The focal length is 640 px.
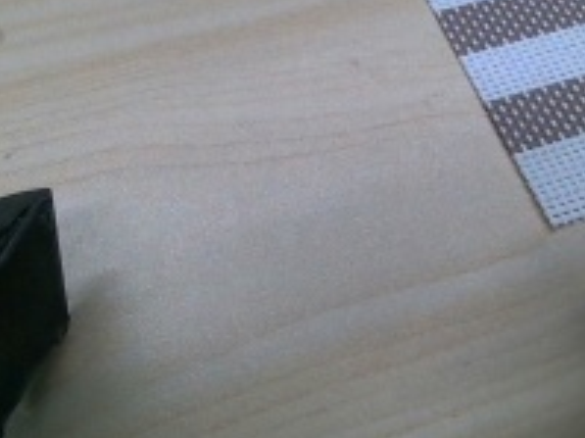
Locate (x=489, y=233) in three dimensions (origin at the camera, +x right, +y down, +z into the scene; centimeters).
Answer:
(3.3, 0.2, 10.6)

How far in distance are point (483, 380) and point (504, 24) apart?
2.73 inches

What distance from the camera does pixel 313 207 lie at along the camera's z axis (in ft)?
0.35

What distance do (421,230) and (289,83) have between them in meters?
0.04

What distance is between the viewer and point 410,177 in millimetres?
110

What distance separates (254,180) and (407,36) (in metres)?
0.04

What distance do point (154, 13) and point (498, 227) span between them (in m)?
0.08

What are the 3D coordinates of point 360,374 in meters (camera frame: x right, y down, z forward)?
(0.010, 0.023, 0.096)

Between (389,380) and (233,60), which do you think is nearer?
(389,380)

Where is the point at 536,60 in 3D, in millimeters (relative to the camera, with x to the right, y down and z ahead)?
(46, -30, 120)

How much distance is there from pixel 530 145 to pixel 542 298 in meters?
0.03

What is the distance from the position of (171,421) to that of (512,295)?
5.6cm

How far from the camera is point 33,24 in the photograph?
12.4 cm

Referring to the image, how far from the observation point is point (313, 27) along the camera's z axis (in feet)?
0.41

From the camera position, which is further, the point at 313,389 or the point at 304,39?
the point at 304,39

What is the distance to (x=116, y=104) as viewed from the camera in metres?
0.12

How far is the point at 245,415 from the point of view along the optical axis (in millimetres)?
94

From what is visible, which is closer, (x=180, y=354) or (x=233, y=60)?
(x=180, y=354)

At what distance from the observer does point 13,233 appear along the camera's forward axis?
3.01 inches

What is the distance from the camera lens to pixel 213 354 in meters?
0.10

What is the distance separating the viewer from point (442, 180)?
0.11m
